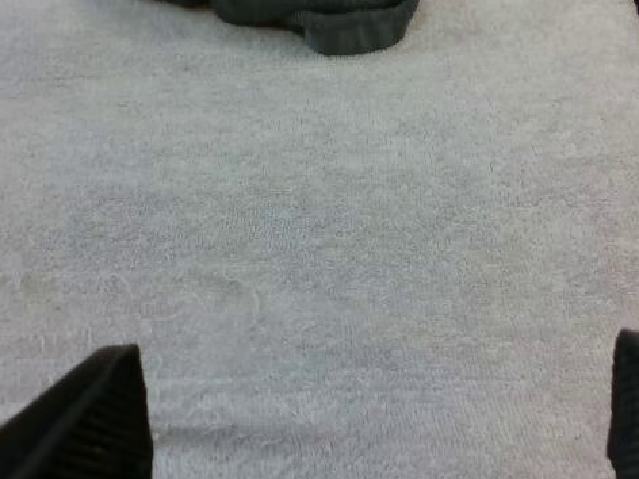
As far as I can tell, the surface at <73, 94> is 52.6 centimetres from the camera.
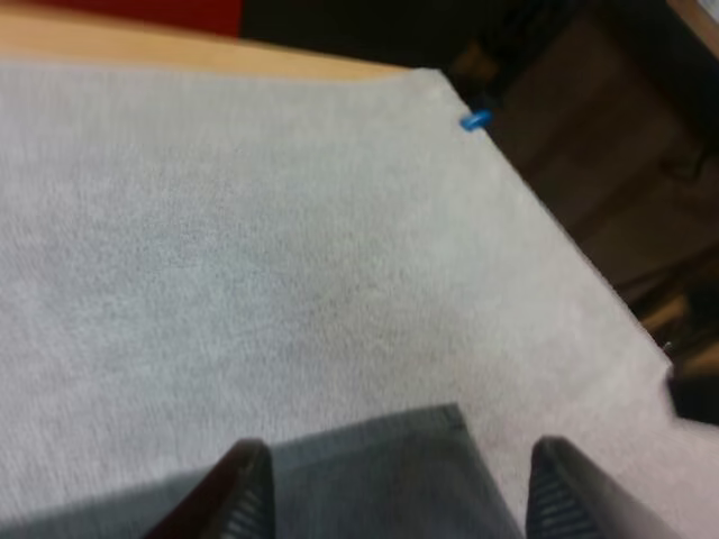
As far as I can tell, the surface at <102, 289> is 31.5 centimetres from the camera.
